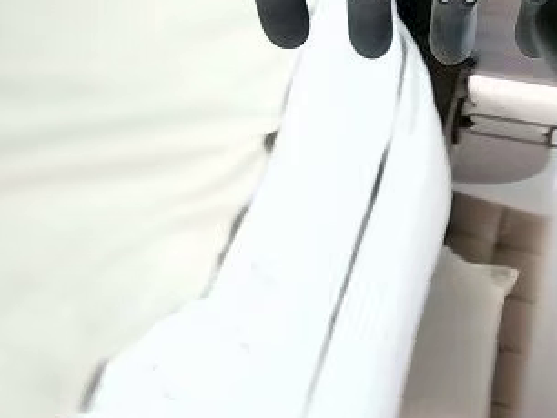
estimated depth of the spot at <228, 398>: 723 mm
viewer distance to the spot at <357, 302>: 1040 mm
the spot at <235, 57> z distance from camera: 569 mm
